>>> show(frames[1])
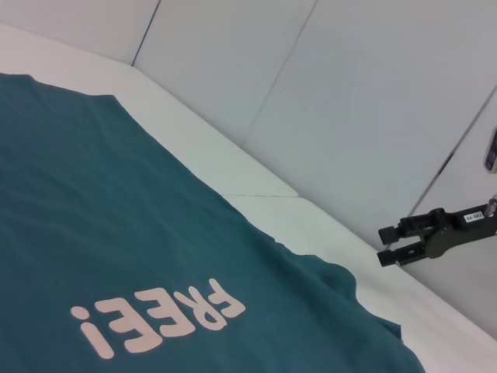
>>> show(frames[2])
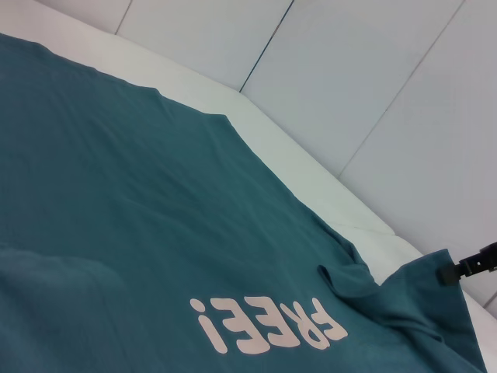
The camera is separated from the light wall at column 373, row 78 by 96.9 cm.
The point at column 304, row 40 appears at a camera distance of 109.1 cm.
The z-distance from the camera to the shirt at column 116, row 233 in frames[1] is 45.2 cm.
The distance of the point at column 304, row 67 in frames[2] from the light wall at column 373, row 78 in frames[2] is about 18.2 cm.
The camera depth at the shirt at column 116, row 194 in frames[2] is 41.7 cm.
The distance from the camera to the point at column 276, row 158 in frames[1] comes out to 97.2 cm.
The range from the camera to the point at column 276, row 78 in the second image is 114.1 cm.
